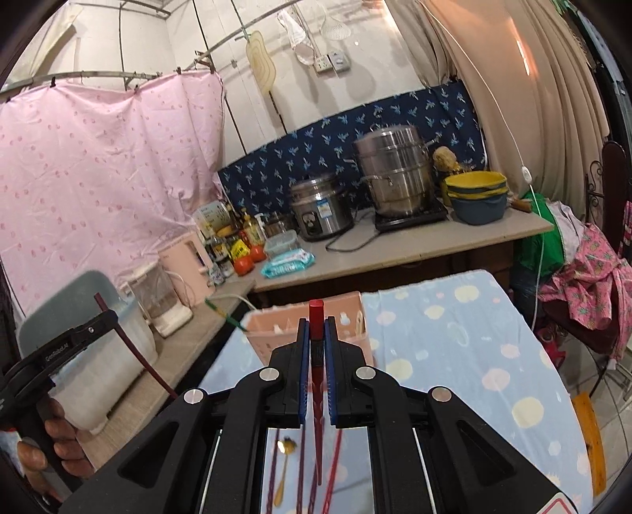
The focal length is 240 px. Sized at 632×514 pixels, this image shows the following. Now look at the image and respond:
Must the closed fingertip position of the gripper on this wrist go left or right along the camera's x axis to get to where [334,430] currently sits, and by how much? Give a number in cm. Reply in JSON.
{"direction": "right", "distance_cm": 2.4}

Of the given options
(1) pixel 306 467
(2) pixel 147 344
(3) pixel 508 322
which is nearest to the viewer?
(1) pixel 306 467

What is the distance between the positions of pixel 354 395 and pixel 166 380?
0.584 metres

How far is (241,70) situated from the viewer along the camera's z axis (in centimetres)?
106.6

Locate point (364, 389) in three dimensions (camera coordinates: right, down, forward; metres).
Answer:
(0.014, 0.038, 0.067)

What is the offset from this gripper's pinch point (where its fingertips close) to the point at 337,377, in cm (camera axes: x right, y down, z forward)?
(0.5, 0.0, -5.6)

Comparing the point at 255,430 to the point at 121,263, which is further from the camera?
the point at 121,263

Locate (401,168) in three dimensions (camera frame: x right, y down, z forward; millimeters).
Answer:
(286, -334, 759)

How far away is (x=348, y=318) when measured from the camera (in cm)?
39.2

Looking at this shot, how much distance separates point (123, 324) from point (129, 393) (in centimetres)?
18.5

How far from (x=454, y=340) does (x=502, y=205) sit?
54.7cm

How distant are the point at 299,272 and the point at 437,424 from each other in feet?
2.588

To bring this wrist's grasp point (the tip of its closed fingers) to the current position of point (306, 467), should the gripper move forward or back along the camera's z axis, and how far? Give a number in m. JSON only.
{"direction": "forward", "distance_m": 0.128}

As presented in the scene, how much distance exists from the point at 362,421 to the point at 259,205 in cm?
142.8

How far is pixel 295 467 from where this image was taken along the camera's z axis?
261 mm

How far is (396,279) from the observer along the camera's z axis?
2.611ft

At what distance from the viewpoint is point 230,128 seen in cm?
126.4

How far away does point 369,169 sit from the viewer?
2.703 ft

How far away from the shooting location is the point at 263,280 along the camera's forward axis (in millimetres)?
879

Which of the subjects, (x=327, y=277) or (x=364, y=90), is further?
(x=364, y=90)

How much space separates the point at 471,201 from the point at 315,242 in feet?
2.135

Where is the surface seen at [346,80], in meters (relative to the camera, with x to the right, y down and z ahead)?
(0.151, -0.980, 1.019)

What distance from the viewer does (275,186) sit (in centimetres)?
129.5

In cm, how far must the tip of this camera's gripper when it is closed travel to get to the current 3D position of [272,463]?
30.4

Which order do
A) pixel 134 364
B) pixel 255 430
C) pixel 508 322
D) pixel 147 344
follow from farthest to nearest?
pixel 147 344
pixel 134 364
pixel 508 322
pixel 255 430

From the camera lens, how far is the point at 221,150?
1317 millimetres
